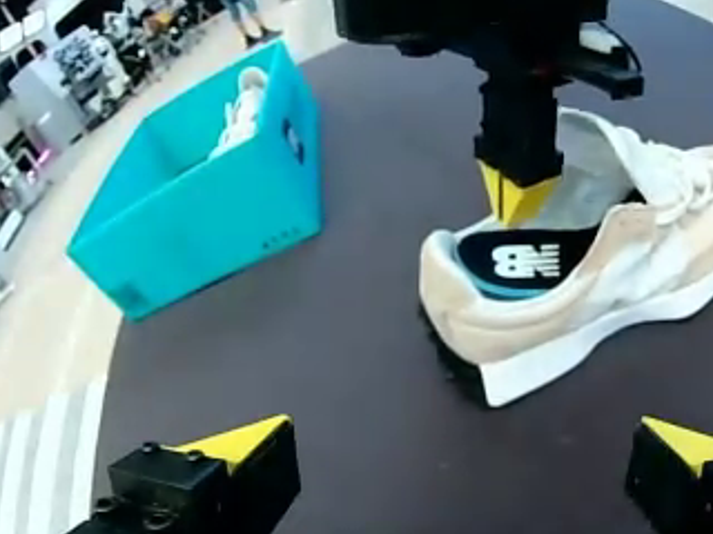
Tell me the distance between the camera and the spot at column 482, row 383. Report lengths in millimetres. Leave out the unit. 324
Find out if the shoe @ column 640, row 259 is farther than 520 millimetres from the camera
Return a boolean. false
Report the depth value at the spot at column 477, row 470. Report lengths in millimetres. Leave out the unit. 284
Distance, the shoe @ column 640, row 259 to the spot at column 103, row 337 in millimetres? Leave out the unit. 2721
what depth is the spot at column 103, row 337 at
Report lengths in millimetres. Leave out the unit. 2388
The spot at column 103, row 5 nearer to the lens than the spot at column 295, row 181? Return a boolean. false
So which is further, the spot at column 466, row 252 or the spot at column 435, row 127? spot at column 435, row 127
